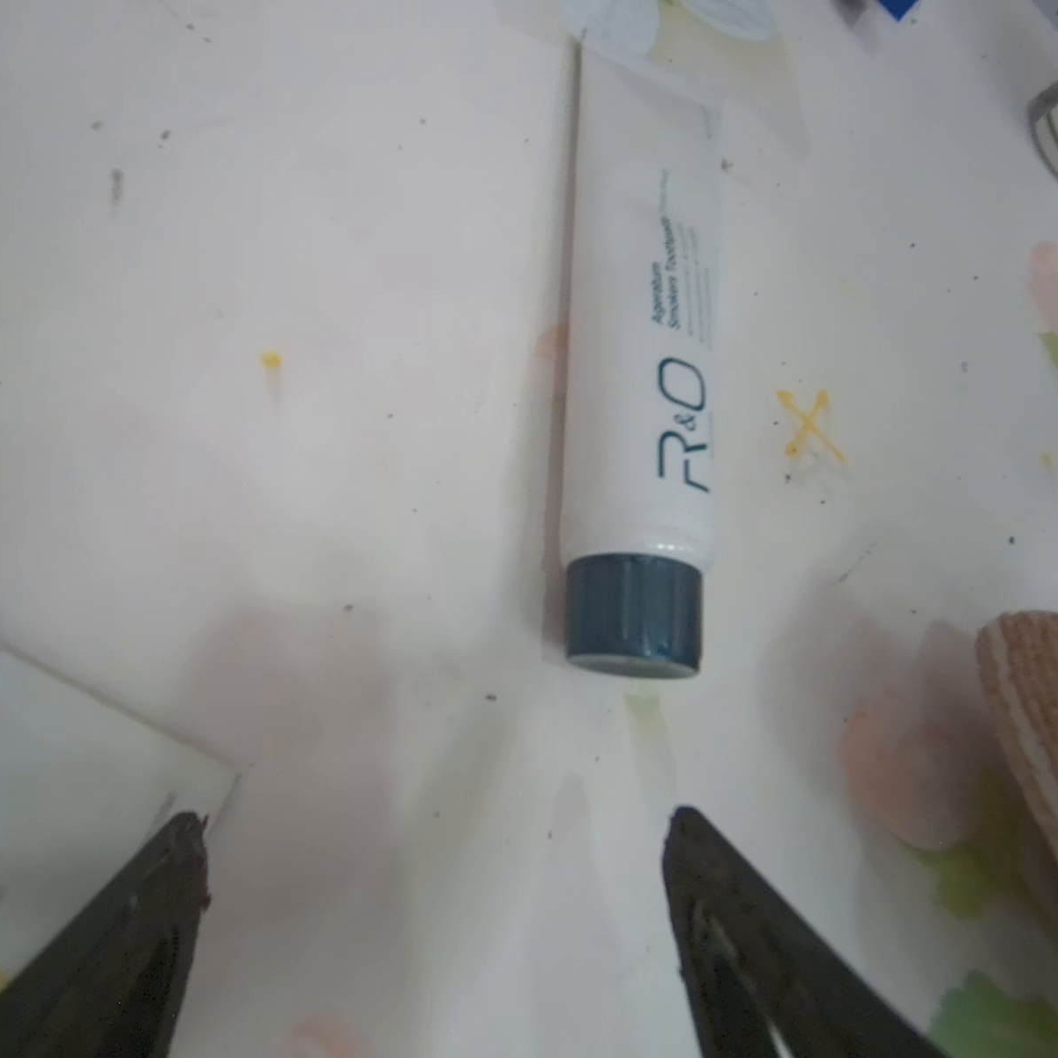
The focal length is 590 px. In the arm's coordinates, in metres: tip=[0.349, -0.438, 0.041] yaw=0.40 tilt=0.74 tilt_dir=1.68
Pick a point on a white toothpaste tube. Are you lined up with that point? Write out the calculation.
White toothpaste tube: pixel (639, 482)
Where the gripper would land if lowered vertically: (417, 815)
Error right in the image ≈ 0.045 m
Error up in the image ≈ 0.063 m
Image right, in the arm's axes = (cos(yaw), sin(yaw)) = (cos(0.40), sin(0.40)) = (0.921, 0.389)
Image up, in the arm's axes = (-sin(yaw), cos(yaw)) = (-0.389, 0.921)
Move = error right × image right + error up × image up = 0.045 × (0.921, 0.389) + 0.063 × (-0.389, 0.921) = (0.017, 0.076) m
Target = tip + move = (0.349, -0.438) + (0.017, 0.076) = (0.366, -0.362) m
Length of the move = √(0.017² + 0.076²) = 0.078 m
Lined up (within 0.02 m)? 0.078 ≥ 0.02, so no
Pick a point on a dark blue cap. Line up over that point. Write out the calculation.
Dark blue cap: pixel (633, 597)
Where the gripper would land if lowered vertically: (417, 815)
Error right in the image ≈ 0.042 m
Error up in the image ≈ 0.040 m
Image right, in the arm's axes = (cos(yaw), sin(yaw)) = (cos(0.40), sin(0.40)) = (0.921, 0.389)
Image up, in the arm's axes = (-sin(yaw), cos(yaw)) = (-0.389, 0.921)
Move = error right × image right + error up × image up = 0.042 × (0.921, 0.389) + 0.040 × (-0.389, 0.921) = (0.023, 0.053) m
Target = tip + move = (0.349, -0.438) + (0.023, 0.053) = (0.372, -0.385) m
Length of the move = √(0.023² + 0.053²) = 0.058 m
Lined up before moving (within 0.02 m)? 0.058 ≥ 0.02, so no
